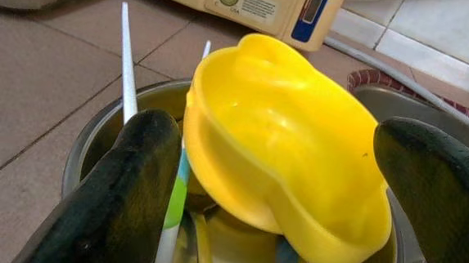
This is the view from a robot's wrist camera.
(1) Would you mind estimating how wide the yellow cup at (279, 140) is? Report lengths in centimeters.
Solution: 10.2 centimeters
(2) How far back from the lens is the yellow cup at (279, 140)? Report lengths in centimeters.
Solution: 19.4 centimeters
